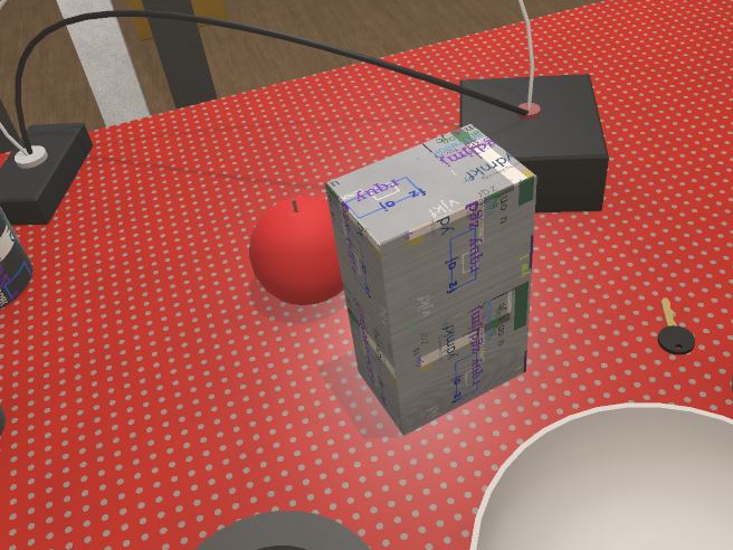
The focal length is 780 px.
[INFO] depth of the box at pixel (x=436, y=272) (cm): 40
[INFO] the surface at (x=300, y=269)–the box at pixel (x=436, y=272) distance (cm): 14
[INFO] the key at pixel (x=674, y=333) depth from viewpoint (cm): 51
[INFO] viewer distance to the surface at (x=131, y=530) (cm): 45
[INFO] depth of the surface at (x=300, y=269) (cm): 52
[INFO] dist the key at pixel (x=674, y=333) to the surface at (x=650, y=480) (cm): 12
